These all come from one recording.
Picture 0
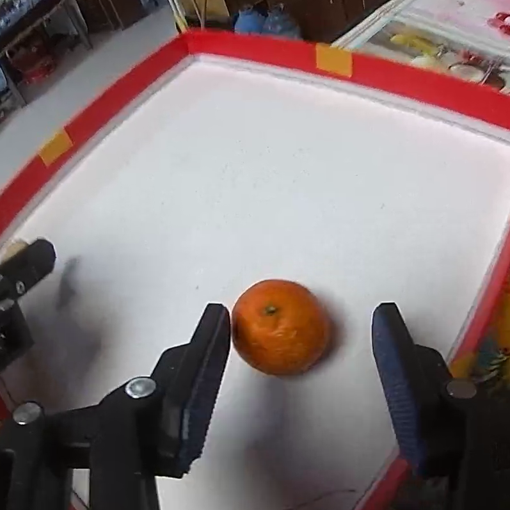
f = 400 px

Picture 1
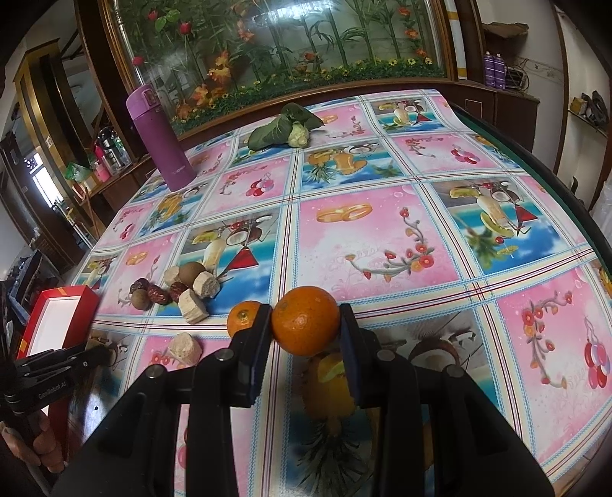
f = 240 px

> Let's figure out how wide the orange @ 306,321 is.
Approximately 34 mm.
